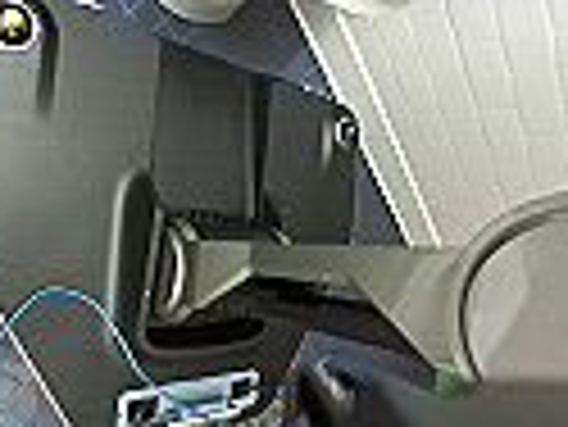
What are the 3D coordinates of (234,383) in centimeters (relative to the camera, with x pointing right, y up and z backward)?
(-7.4, -25.2, -59.0)

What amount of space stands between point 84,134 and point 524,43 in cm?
79.8

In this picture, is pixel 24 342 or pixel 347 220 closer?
pixel 24 342

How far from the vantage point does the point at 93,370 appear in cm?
45.6

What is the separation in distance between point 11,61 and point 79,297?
265mm

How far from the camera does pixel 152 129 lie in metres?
0.510

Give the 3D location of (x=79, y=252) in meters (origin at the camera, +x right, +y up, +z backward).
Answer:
(-0.234, -0.044, -0.443)

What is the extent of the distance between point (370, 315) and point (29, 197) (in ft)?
1.191

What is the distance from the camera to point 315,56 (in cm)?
107.6

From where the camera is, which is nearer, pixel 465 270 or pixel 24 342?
pixel 465 270

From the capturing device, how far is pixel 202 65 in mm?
620

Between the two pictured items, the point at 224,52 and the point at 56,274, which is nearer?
the point at 56,274

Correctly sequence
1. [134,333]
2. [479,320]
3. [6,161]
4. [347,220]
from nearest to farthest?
1. [479,320]
2. [6,161]
3. [134,333]
4. [347,220]

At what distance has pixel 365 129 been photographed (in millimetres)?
1237

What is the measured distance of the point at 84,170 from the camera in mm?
450

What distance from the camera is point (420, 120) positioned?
1112 mm

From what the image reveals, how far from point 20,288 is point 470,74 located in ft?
3.067

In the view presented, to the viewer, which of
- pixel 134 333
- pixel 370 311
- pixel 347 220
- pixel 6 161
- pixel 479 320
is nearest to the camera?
pixel 479 320

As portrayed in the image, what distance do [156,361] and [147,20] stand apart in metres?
0.628

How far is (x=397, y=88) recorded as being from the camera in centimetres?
107.5

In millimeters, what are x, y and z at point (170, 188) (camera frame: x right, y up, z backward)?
(-159, 35, -555)

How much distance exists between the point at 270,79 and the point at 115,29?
9.99 inches

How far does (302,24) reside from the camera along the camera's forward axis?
1031 millimetres
